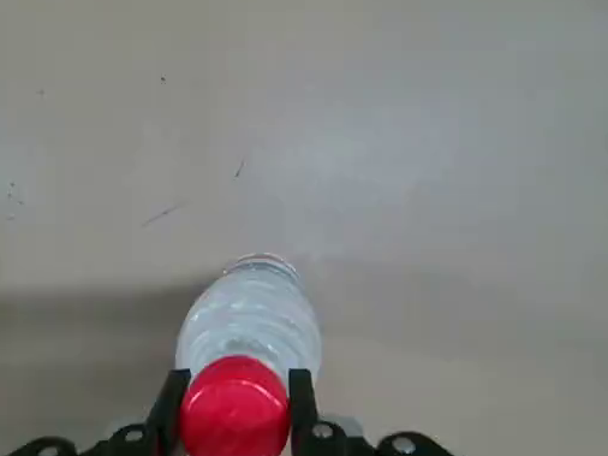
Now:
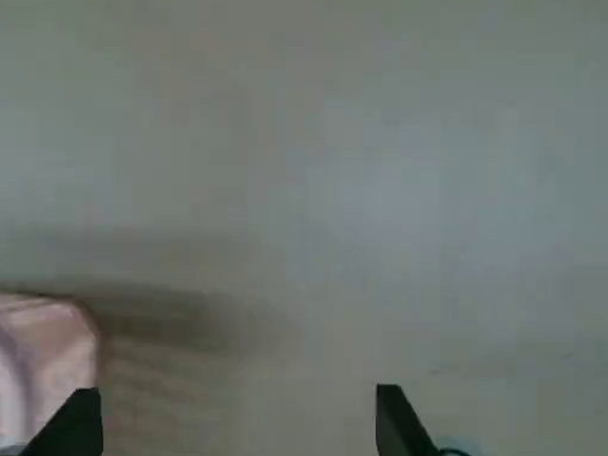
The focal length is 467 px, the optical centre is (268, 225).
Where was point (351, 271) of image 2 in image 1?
[70, 118]
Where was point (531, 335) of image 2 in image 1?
[276, 160]
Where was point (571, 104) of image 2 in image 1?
out of view
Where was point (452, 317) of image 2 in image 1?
[186, 152]
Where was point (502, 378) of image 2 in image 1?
[251, 212]
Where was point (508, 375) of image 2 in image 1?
[257, 208]
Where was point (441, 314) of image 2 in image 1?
[174, 151]
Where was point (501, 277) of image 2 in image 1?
[234, 101]
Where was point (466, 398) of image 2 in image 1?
[215, 240]
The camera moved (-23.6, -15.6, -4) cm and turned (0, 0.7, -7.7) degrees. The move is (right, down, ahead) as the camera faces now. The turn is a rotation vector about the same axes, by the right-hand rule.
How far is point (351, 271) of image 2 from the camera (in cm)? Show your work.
Match in image 1: (70, 118)
Lens distortion: small
Corrected for the turn = (70, 118) rotated by (0, -0.7, 7.7) degrees = (79, 91)
Disparity in x = 79 - 351 = -272 px
Pixels from centre = 79 - 268 = -189 px
Depth = (focal length * move right - pixels from centre * move ahead) / disparity = (467 * (-23.6) - (-189) * (-4)) / (-272) = (-11021.2 - 756) / (-272) = -11777.2 / (-272) = 43.3 cm
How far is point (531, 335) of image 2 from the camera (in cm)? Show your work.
Match in image 1: (276, 160)
Lens distortion: small
Corrected for the turn = (276, 160) rotated by (0, -0.7, 7.7) degrees = (279, 161)
Disparity in x = 279 - 531 = -252 px
Pixels from centre = 279 - 268 = 11 px
Depth = (focal length * move right - pixels from centre * move ahead) / disparity = (467 * (-23.6) - 11 * (-4)) / (-252) = (-11021.2 - (-44)) / (-252) = -10977.2 / (-252) = 43.6 cm
